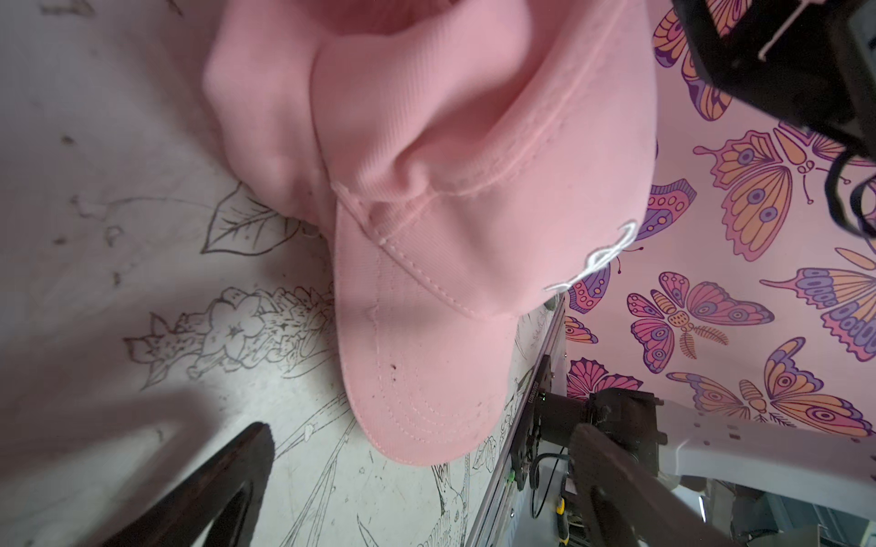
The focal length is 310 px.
If the white embroidered monogram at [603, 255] were stacked directly on top of the pink cap at [451, 130], which way would the white embroidered monogram have to shift sideways in the image: left or right?
Left.
If the white embroidered monogram swapped spots with whatever lies at the centre of the frame, would the white embroidered monogram head left or right?
Left.
Reading the picture as a north-up map, is the pink cap at [451, 130] further north than the white embroidered monogram?
Yes.
